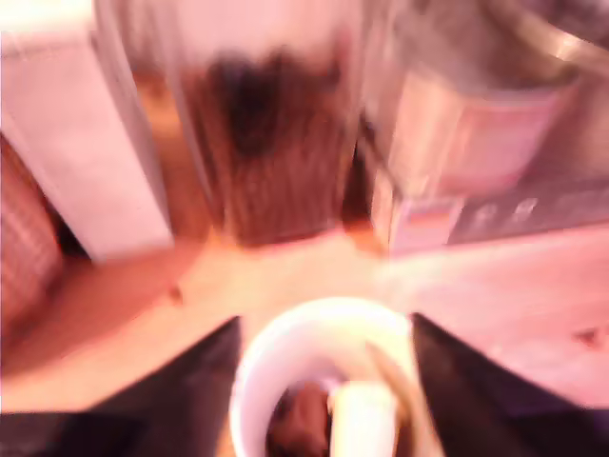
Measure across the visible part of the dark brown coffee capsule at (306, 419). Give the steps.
True size ≈ 2.5 cm
Endpoints: (271, 419), (327, 419)
Size in the image = 327 − 271 = 56 px
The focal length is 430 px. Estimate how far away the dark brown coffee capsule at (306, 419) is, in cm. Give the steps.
Distance from the camera = focal length × true size / size in the image = 430 × 2.5 / 56 = 19.2 cm
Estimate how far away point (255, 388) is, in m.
0.167
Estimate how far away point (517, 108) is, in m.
0.201
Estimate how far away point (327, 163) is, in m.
0.245
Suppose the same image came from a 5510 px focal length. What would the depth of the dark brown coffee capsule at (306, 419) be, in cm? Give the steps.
Distance from the camera = focal length × true size / size in the image = 5510 × 2.5 / 56 = 246.0 cm
